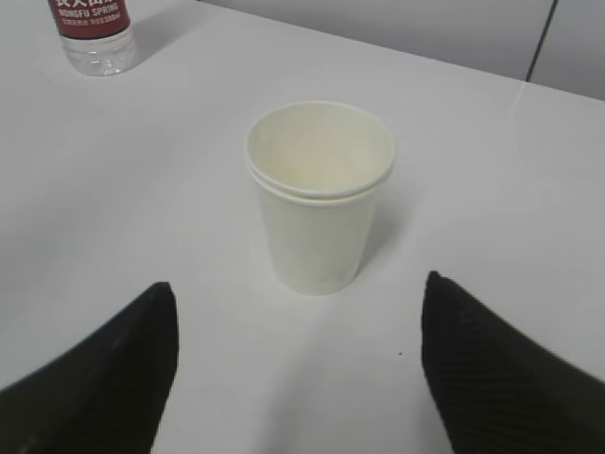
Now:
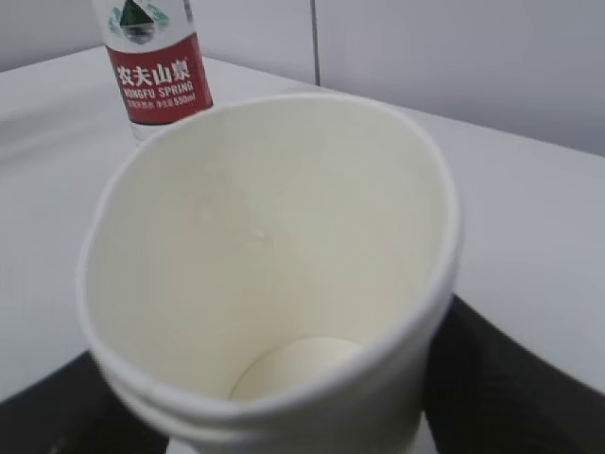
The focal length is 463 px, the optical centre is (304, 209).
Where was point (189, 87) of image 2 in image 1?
[115, 7]
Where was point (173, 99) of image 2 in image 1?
[104, 17]
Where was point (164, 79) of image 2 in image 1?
[96, 2]
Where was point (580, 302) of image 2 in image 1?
[396, 136]
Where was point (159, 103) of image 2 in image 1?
[93, 21]
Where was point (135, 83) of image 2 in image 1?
[71, 5]
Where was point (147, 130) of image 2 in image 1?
[82, 44]
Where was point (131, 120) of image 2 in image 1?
[65, 36]
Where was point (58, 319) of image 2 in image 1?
[75, 183]
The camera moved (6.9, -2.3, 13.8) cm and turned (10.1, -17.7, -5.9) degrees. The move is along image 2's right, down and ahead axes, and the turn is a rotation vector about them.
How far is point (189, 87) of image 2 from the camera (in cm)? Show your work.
Same point in image 1: (115, 7)
Lens distortion: small
Without the rotation = (115, 7) rotated by (-10.1, 17.7, 5.9) degrees = (288, 99)
Parallax in x = 288 − 189 = 99 px
Pixels from centre = 288 − 304 = -16 px
Depth = (focal length × move right − pixels from centre × move ahead) / parallax = (463 × 6.9 − (-16) × 13.8) / 99 = (3194.7 − (-220.8)) / 99 = 3415.5 / 99 = 34.5 cm
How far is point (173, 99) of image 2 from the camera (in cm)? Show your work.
Same point in image 1: (104, 17)
Lens distortion: small
Without the rotation = (104, 17) rotated by (-10.1, 17.7, 5.9) degrees = (278, 107)
Parallax in x = 278 − 173 = 105 px
Pixels from centre = 278 − 304 = -26 px
Depth = (focal length × move right − pixels from centre × move ahead) / parallax = (463 × 6.9 − (-26) × 13.8) / 105 = (3194.7 − (-358.8)) / 105 = 3553.5 / 105 = 33.8 cm
